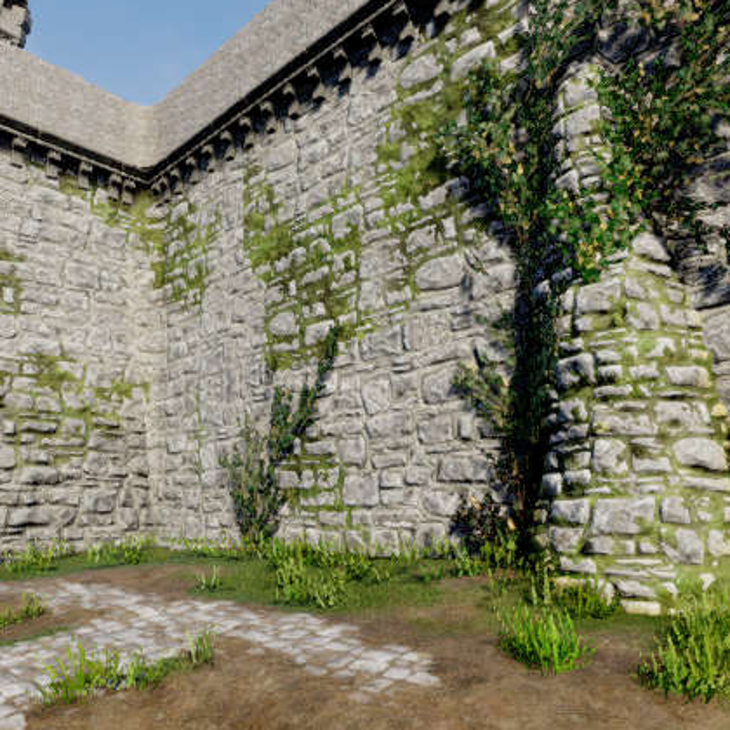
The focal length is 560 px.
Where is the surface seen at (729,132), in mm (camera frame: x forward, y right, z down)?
(8624, 5712, -3627)

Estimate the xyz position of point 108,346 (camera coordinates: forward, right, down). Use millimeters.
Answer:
(18890, -8587, -603)

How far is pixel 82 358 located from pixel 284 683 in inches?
603

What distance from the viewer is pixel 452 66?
12419 millimetres

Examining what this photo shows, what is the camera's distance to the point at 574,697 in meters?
4.99

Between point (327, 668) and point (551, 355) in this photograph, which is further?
point (551, 355)

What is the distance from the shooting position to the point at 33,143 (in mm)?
17865

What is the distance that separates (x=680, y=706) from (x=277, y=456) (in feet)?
36.5

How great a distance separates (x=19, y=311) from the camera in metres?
17.0

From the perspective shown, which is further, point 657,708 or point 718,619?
point 718,619

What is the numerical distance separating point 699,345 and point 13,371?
17516 mm

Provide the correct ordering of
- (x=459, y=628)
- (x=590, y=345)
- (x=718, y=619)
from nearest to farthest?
(x=718, y=619)
(x=459, y=628)
(x=590, y=345)

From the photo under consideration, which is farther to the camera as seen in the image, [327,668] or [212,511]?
[212,511]

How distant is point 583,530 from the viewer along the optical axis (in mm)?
8076

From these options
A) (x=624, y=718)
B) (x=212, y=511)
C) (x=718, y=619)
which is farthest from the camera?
(x=212, y=511)

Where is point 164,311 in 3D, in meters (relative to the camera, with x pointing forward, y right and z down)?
(19.54, -6.96, -1.84)

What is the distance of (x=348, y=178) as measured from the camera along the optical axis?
1421cm

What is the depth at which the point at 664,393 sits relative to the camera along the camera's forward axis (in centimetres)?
799

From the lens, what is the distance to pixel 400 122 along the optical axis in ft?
43.5

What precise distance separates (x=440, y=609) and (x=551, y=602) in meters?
1.57

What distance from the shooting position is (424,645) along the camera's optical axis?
6528 millimetres

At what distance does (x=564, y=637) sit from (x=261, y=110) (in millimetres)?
15632

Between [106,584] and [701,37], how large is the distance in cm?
1413
